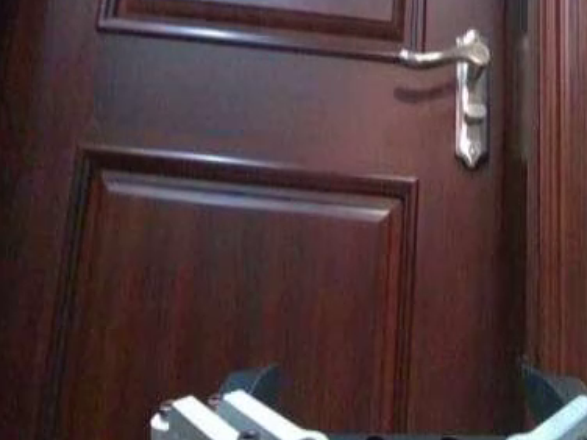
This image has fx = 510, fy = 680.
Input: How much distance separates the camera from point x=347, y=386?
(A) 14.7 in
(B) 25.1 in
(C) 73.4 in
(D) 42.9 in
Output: (B)
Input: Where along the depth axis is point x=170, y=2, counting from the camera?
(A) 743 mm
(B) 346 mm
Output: (A)
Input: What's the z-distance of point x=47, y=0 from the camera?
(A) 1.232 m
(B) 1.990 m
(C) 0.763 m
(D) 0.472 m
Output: (C)
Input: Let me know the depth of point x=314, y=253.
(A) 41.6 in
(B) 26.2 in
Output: (B)
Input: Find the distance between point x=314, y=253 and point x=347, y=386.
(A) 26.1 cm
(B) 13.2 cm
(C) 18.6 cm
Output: (B)
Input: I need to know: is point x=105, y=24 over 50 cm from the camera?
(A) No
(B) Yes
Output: (B)
